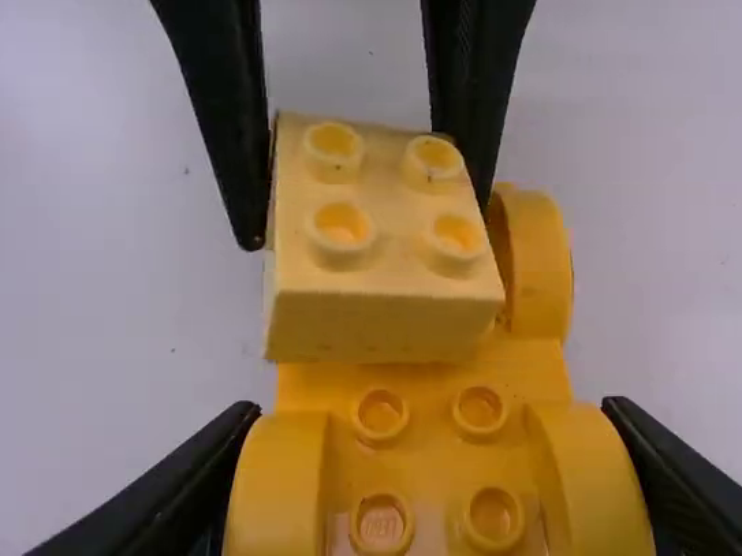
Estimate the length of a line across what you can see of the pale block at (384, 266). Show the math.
True size ≈ 3.9 cm
Opposite edges: (383, 363), (387, 128)
Size in the image = √((387 − 383)² + (363 − 128)²) = 235 px
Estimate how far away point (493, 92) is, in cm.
8.9
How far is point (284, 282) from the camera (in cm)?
7.0
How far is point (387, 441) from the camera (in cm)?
8.2
